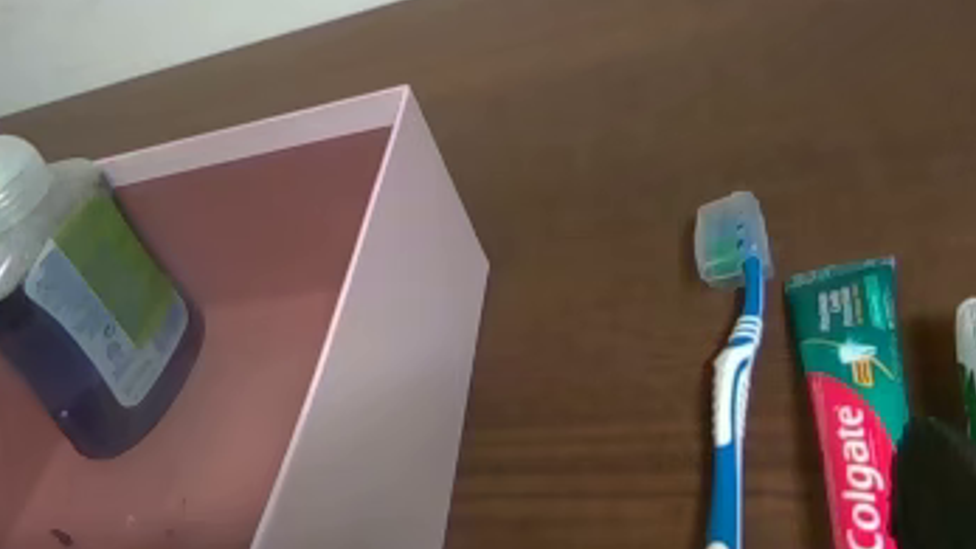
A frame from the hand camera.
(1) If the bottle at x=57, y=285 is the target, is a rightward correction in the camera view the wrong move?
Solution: Yes.
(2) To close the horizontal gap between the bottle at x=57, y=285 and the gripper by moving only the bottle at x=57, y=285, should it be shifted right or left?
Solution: Right.
